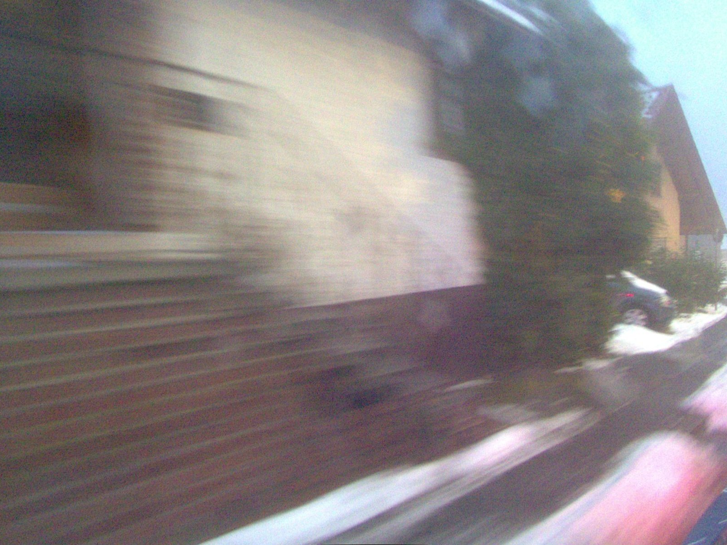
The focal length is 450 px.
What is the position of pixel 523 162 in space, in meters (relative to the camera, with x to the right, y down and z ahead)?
(1.85, -1.22, 5.14)

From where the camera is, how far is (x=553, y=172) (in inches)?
206

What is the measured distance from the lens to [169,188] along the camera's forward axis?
129 inches

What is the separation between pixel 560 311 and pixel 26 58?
5661 millimetres

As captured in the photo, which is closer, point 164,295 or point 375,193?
point 164,295

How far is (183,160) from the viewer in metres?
3.30

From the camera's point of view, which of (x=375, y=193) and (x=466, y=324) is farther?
(x=466, y=324)

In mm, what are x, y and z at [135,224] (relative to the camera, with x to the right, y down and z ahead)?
(-1675, -343, 3358)

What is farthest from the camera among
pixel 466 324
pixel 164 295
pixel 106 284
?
pixel 466 324

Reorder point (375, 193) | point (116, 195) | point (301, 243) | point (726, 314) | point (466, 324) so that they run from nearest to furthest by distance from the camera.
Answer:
point (116, 195)
point (301, 243)
point (375, 193)
point (466, 324)
point (726, 314)

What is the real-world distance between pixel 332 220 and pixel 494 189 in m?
2.16

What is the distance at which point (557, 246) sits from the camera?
219 inches

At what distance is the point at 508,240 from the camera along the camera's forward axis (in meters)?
5.27

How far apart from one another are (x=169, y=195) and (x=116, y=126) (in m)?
0.63

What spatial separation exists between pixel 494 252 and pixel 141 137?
3.85m

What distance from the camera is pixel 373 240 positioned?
174 inches

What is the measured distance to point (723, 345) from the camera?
8.28 m

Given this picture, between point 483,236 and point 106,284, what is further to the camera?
point 483,236

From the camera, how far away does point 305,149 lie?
394cm

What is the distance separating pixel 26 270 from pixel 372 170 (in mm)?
3126

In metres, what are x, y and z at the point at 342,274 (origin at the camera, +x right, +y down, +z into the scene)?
(-0.19, 0.02, 4.14)

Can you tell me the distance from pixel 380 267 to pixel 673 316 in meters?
10.4

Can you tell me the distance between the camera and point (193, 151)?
3.38 metres
